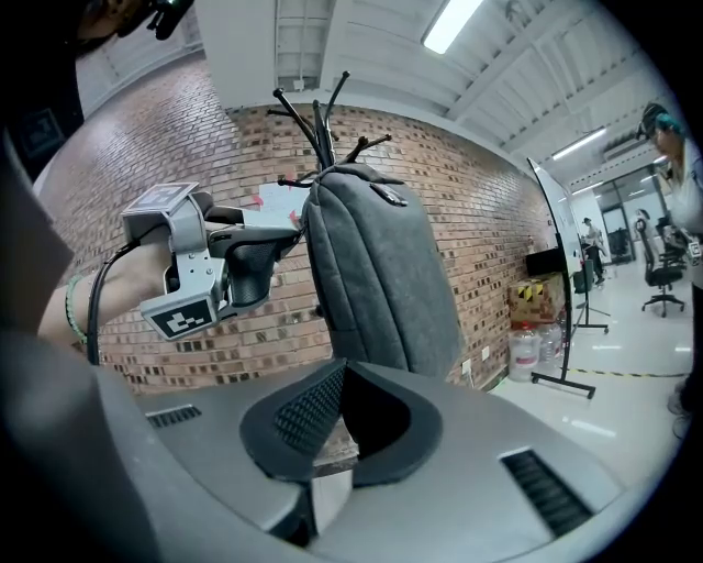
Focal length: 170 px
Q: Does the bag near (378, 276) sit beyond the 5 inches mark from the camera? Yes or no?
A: Yes
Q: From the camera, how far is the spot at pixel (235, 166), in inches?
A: 27.6 inches
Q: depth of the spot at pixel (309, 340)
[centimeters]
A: 71.8 centimeters
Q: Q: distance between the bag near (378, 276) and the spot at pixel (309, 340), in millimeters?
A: 636 millimeters
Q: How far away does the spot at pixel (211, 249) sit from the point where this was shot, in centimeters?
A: 13.1 centimeters
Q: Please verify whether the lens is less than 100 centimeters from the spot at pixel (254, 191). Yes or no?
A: Yes
